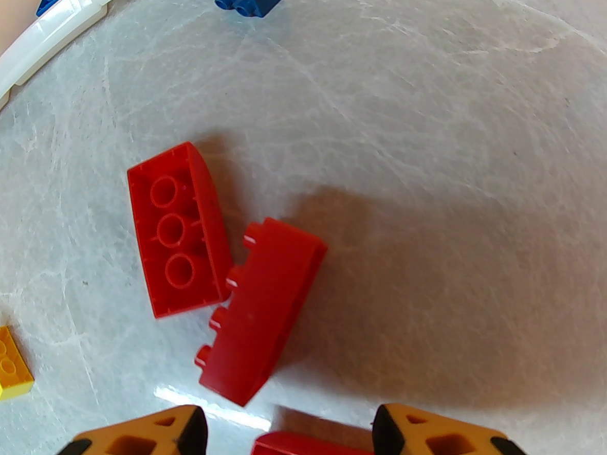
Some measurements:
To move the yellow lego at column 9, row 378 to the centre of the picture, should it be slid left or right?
Right
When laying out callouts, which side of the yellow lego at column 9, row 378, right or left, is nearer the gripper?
Right
